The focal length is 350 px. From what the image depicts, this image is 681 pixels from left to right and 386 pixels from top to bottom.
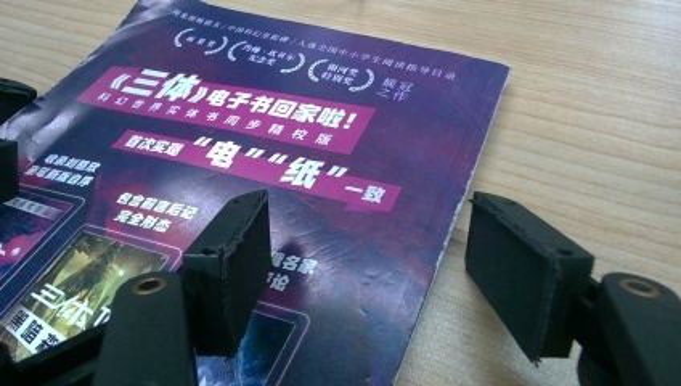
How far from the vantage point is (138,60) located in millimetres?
167

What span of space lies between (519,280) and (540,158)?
0.223ft

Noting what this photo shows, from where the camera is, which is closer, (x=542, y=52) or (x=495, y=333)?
(x=495, y=333)

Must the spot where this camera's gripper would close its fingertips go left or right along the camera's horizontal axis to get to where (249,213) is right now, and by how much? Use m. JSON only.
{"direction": "left", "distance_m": 0.028}

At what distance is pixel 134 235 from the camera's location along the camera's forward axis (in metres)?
0.115

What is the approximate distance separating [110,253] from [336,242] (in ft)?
0.243

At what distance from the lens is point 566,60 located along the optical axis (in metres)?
0.146

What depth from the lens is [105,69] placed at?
0.541ft

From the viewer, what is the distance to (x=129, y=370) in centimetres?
4.5

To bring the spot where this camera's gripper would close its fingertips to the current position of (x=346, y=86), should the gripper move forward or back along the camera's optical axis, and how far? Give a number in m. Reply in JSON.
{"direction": "forward", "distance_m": 0.029}

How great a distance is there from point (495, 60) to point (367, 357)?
13.2cm

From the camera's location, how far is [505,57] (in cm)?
15.1

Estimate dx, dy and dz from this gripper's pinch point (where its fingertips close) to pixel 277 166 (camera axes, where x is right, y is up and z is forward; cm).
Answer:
(-3.1, 1.6, 1.1)

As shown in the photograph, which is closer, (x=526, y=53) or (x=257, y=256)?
(x=257, y=256)

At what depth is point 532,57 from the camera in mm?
149

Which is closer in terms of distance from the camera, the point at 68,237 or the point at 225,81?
the point at 68,237

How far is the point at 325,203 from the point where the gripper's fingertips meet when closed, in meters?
0.014

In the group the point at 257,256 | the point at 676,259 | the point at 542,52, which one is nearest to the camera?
the point at 257,256

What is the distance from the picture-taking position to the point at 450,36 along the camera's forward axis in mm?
163

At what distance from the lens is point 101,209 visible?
0.122m

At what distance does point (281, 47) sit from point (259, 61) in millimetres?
13

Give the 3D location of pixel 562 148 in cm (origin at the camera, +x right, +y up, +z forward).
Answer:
(8.0, 1.6, 12.4)

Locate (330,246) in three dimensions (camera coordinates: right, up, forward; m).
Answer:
(-0.003, -0.016, 0.105)

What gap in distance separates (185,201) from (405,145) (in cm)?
7.8

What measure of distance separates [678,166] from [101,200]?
198mm

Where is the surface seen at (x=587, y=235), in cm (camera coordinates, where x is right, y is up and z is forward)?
(7.6, -1.3, 10.6)

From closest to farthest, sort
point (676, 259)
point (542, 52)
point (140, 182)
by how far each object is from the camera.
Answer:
1. point (676, 259)
2. point (140, 182)
3. point (542, 52)
